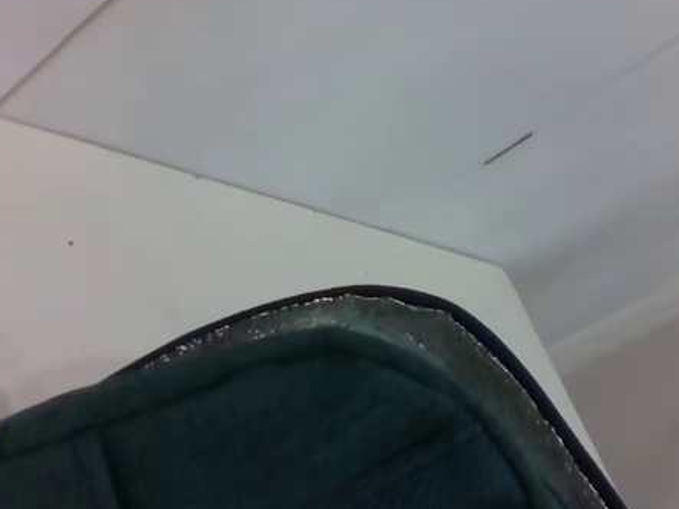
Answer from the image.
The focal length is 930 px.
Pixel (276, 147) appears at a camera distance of 57.9 cm.
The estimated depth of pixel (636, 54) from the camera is 63.0 cm.
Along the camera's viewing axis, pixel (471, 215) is 80.6 cm out.
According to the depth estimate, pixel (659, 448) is 145.4 cm from the camera.
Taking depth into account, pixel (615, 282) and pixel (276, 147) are 72.2 cm apart.
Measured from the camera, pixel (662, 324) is 145.2 cm away.
